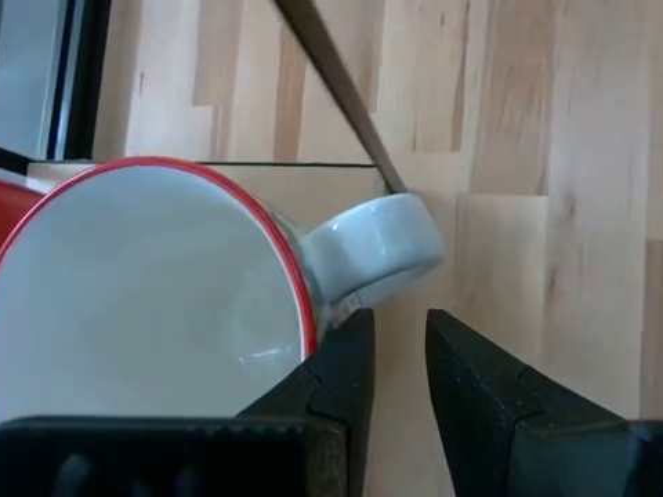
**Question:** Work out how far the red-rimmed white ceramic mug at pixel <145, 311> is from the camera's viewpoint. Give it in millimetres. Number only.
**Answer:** 123

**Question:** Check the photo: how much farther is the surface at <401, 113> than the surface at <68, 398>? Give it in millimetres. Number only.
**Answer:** 129

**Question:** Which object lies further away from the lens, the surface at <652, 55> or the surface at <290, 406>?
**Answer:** surface at <652, 55>

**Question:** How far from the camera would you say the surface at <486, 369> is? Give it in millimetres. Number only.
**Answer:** 71

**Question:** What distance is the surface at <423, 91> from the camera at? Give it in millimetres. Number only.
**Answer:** 237

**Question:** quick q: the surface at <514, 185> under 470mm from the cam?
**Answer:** yep

